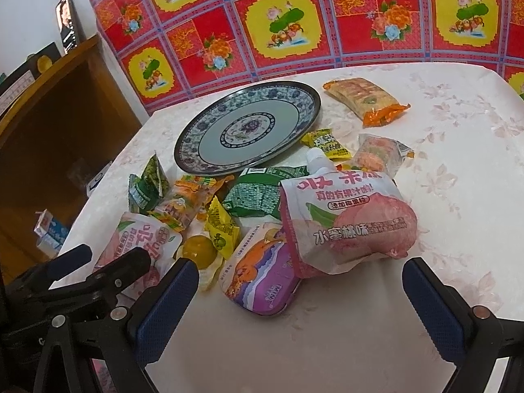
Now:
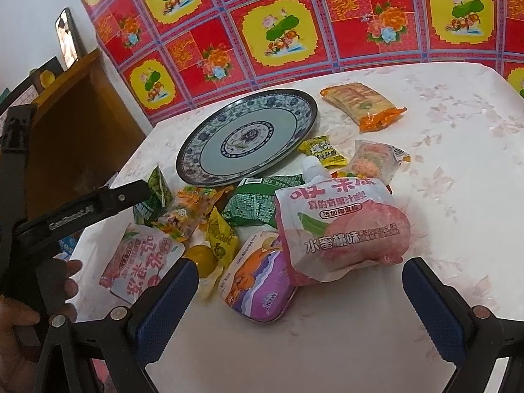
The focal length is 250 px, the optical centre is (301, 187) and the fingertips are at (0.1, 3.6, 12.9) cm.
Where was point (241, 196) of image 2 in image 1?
[243, 186]
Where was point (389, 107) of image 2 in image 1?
[393, 103]
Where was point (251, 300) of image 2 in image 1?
[254, 293]
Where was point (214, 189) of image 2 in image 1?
[214, 179]
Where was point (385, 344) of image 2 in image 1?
[390, 340]
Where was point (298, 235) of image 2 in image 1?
[306, 225]
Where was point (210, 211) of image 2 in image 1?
[210, 201]
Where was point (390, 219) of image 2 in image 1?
[397, 212]
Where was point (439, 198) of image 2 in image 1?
[442, 194]
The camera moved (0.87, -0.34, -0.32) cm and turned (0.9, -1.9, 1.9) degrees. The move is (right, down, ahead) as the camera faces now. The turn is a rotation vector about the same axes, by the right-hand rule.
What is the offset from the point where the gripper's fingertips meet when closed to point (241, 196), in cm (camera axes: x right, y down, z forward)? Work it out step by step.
Same point in image 1: (243, 186)
Lens distortion: small
Corrected for the turn = (243, 186) rotated by (-0.9, 1.9, -1.9) degrees = (252, 192)
Shift in x = 252 - 241 = 11 px
Pixels from centre = 252 - 301 = -49 px
Depth = (focal length * move right - pixels from centre * move ahead) / shift = (250 * 0.87 - (-49) * (-0.32)) / 11 = (217.5 - 15.68) / 11 = 201.82 / 11 = 18.3 cm
Right of the camera ≈ -4.6 cm
Down from the camera ≈ 0.7 cm
From the fingertips = (right, down, depth) - fingertips = (-4.6, 0.7, 18.3) - (0.1, 3.6, 12.9) = (-4.7, -2.9, 5.4) cm
Is that point where the fingertips would close? no
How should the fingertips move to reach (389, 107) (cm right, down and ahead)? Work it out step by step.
Same point in image 1: (393, 103)
Lens distortion: too large to triangulate
Depth ≈ 22.4 cm
Right of the camera ≈ 8.5 cm
Down from the camera ≈ -7.8 cm
From the fingertips = (right, down, depth) - fingertips = (8.5, -7.8, 22.4) - (0.1, 3.6, 12.9) = (8.4, -11.4, 9.5) cm
Is that point where the fingertips would close? no
